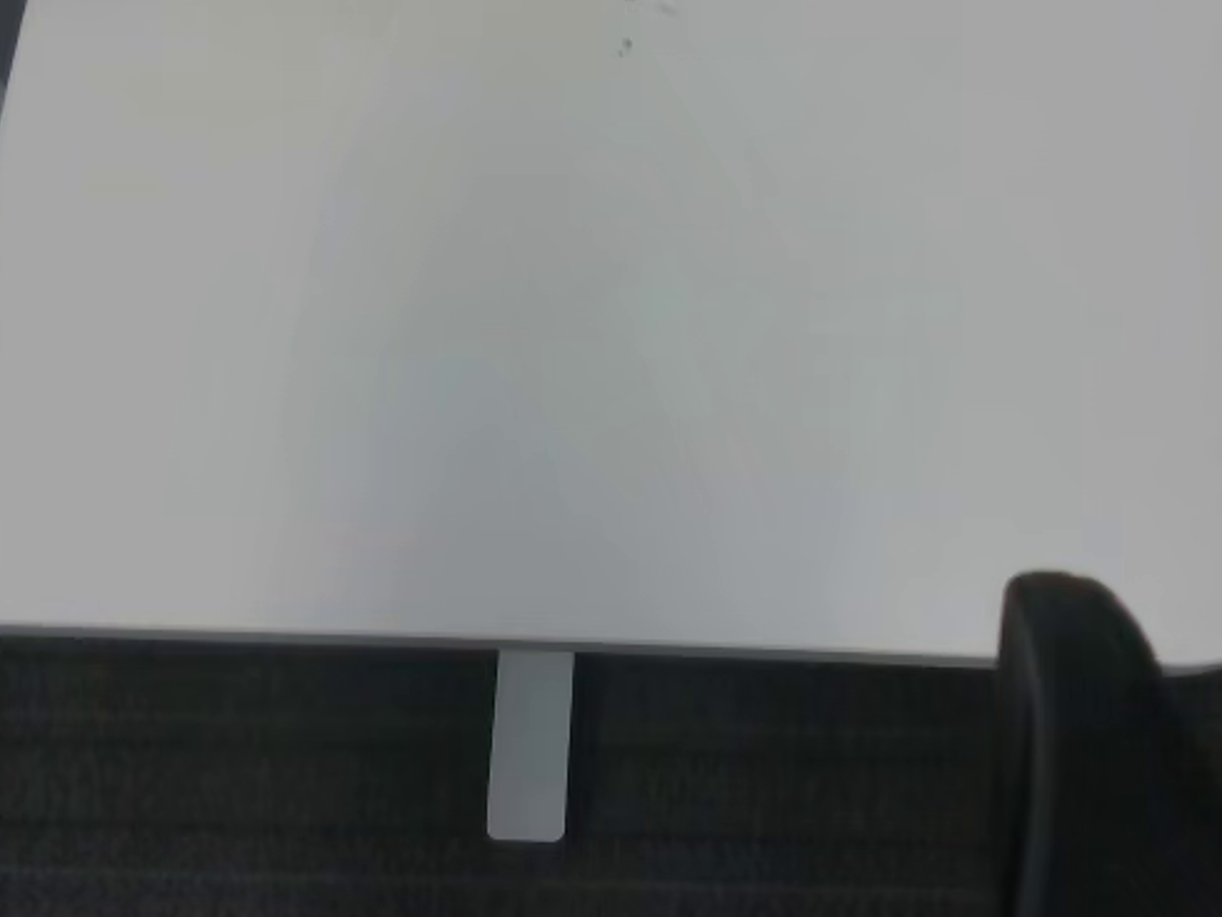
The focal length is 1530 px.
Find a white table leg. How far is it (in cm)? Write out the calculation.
Location: (528, 778)
Endpoints: (493, 744), (568, 748)
Apparent size = √((568 − 493)² + (748 − 744)²) = 75 px
Actual size ≈ 6.3 cm
Distance from the camera = focal length × actual size / apparent size = 1530 × 6.3 / 75 = 128.5 cm
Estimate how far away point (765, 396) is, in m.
0.500
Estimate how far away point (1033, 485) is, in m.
0.486
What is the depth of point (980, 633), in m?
0.467
